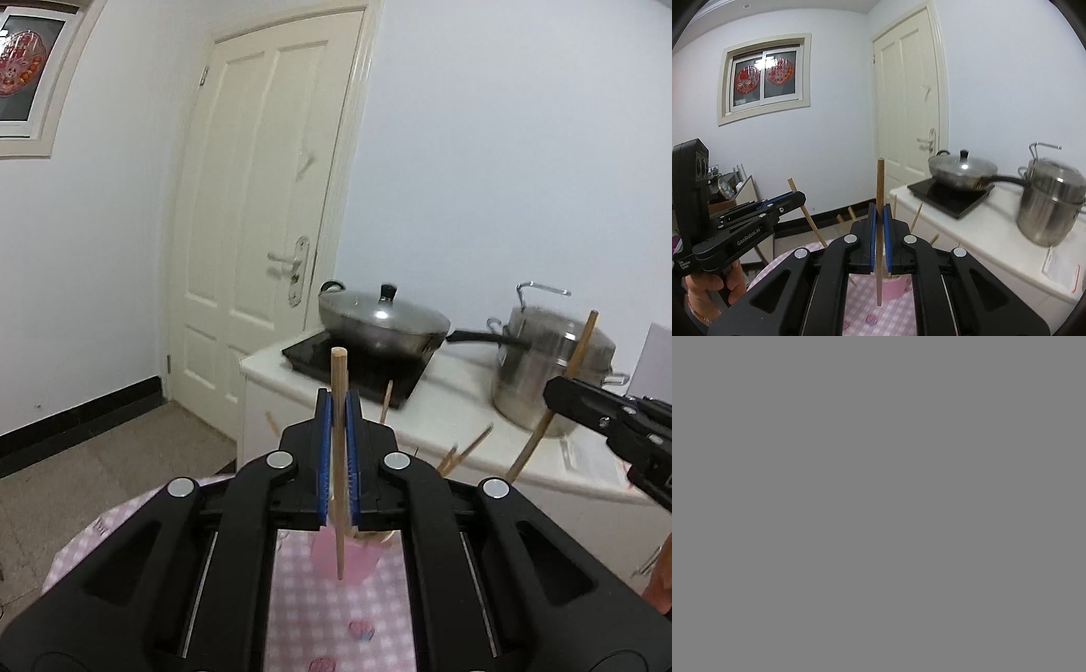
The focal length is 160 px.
(1) Which is closer to where the photo was taken from, the white counter at x=995, y=248 or the spot at pixel x=988, y=99?
Solution: The white counter at x=995, y=248
(2) Which is closer to where the photo was taken from, the spot at pixel x=958, y=66 or the pink cup at x=891, y=287?
Solution: The pink cup at x=891, y=287
(3) Which is closer to where the photo was taken from, the spot at pixel x=824, y=222 or the spot at pixel x=795, y=166?
Solution: The spot at pixel x=795, y=166
(4) Which is closer to where the photo was taken from, the spot at pixel x=844, y=203 or the spot at pixel x=817, y=122?
Solution: The spot at pixel x=817, y=122
(5) Would the spot at pixel x=924, y=245 be more than 4 inches from the camera in this shot? Answer yes or no.
Solution: No
(6) distance from the spot at pixel x=958, y=66 to the white counter at x=995, y=248 in inches?
Solution: ~36.7 inches
